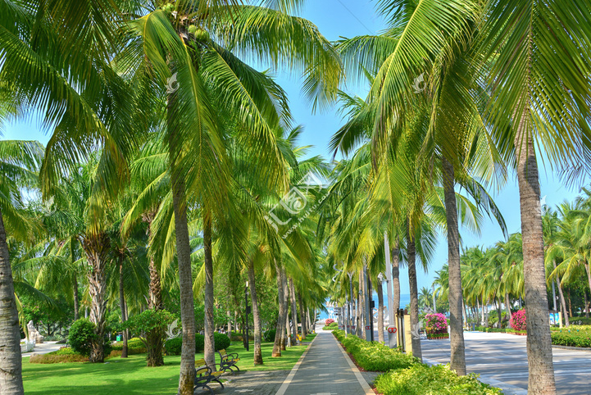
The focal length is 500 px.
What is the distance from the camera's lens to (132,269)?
30365mm

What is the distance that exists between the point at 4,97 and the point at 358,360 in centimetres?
1536

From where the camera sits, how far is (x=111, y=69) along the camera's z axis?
8065mm

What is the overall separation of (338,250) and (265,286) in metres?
16.5

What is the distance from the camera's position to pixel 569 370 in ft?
55.0

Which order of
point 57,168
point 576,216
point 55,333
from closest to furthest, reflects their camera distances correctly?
point 57,168
point 576,216
point 55,333

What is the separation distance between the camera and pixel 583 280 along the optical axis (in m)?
58.1

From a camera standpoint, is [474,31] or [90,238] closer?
[474,31]

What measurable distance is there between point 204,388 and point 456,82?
32.4 feet

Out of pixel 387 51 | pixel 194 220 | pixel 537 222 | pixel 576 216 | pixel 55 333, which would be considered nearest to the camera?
pixel 537 222

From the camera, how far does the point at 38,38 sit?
7.58 meters

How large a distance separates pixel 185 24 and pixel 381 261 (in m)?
16.9

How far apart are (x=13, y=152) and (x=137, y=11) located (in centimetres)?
960

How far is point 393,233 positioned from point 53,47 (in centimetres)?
791

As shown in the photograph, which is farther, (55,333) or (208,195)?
(55,333)

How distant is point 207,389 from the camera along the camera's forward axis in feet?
42.9

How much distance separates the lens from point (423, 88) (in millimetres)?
8228

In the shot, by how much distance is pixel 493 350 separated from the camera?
1157 inches

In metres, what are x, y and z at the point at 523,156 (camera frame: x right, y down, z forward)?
(2.78, -0.50, 6.05)

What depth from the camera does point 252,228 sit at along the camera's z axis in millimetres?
19831

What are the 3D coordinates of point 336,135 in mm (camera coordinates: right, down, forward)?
(1102, -1663, 13369)

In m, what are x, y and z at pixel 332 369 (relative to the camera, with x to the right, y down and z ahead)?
(1.44, 6.70, 19.22)

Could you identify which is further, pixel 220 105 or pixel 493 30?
pixel 220 105
